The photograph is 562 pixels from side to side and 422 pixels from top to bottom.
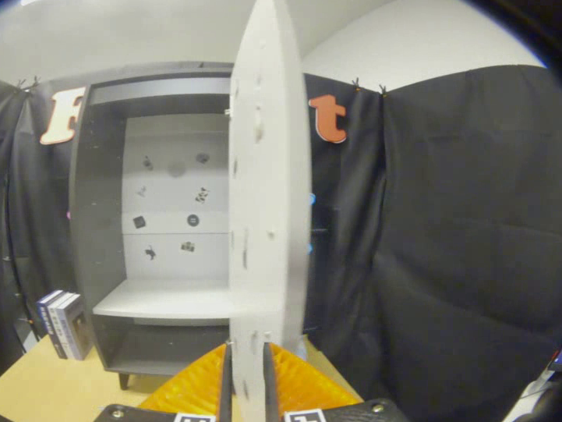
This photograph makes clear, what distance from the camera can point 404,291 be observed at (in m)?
0.931

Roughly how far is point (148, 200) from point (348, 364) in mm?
1353

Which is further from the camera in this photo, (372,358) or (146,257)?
(372,358)

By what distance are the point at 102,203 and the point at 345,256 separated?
951 mm

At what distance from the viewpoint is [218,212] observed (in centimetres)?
77.6

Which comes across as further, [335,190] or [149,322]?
[335,190]

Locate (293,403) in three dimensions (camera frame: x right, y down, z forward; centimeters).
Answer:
(0.8, 8.3, 7.1)

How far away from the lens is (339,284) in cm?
109.6

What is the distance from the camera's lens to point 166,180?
0.733m

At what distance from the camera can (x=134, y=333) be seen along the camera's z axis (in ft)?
1.993

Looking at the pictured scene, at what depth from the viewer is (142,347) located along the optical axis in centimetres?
54.0

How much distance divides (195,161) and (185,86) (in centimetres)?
31.4

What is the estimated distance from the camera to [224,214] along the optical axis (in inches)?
30.69

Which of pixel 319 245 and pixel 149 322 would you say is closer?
pixel 149 322

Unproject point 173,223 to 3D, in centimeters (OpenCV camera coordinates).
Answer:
(-32.7, 3.8, 73.3)

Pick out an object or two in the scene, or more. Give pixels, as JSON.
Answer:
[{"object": "cabinet door", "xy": [268, 213]}]

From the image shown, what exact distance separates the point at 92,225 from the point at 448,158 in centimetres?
115.9

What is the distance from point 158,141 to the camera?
725 mm
